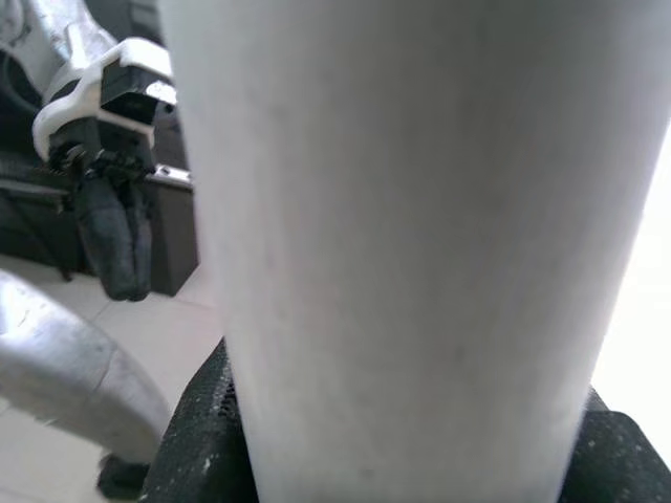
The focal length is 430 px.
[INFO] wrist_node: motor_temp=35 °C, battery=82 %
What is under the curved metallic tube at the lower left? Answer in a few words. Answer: The pale tiled floor
When you look at this photo, can you tell me which of the two, the spot at (596, 430) or the spot at (282, 83), is positioned farther away from the camera that took it? Answer: The spot at (596, 430)
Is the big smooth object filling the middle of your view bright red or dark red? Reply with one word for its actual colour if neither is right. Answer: Grey
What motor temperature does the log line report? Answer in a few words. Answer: 35 °C
Depth estimate for the spot at (57, 335), please. [inches] A rough figure will do. Answer: 14 inches
Quick one: how much further out is the spot at (92, 241) than the point at (409, 241) (inches)? A rough figure will do. Answer: 7 inches
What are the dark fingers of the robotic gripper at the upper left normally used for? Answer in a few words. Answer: Gripping and holding objects
